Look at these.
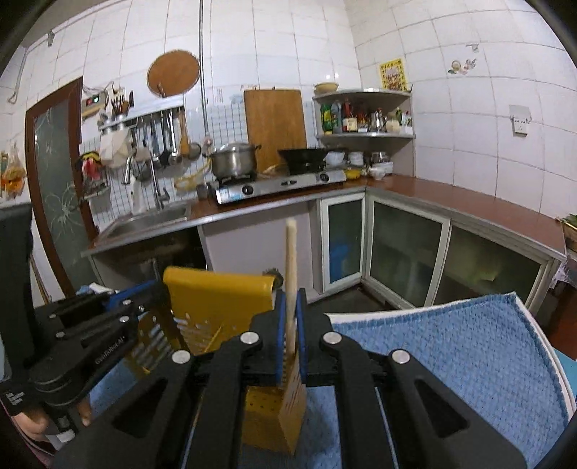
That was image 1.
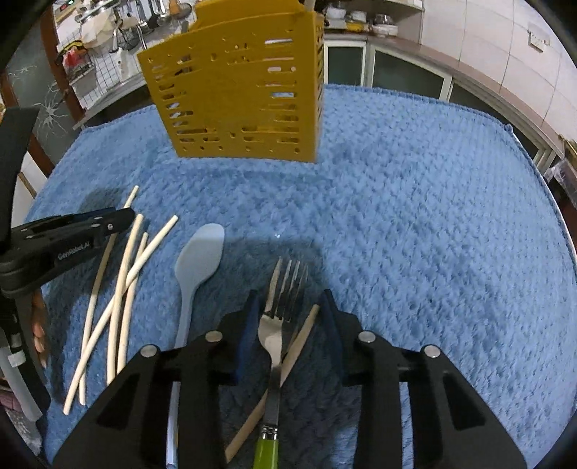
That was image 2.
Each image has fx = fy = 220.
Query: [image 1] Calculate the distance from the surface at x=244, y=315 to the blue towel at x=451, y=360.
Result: About 277 millimeters.
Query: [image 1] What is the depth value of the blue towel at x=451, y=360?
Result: About 203 millimeters.
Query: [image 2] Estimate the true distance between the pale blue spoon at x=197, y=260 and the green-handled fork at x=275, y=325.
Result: About 68 millimeters.
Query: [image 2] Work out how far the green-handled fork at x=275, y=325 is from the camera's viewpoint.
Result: About 116 millimeters.
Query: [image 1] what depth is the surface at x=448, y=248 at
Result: About 784 millimeters.
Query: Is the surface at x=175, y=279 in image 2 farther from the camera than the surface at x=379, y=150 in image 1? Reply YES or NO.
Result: NO.
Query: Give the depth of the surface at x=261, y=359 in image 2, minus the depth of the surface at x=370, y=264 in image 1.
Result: -1227 millimeters.
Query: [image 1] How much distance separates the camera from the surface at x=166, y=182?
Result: About 1231 millimeters.
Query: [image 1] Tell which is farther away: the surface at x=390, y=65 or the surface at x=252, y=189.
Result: The surface at x=390, y=65.
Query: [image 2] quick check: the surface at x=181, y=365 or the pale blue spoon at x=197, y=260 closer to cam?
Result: The surface at x=181, y=365.
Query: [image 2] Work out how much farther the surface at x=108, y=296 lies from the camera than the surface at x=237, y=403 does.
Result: About 35 millimeters.
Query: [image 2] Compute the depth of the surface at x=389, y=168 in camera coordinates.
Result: About 180 millimeters.
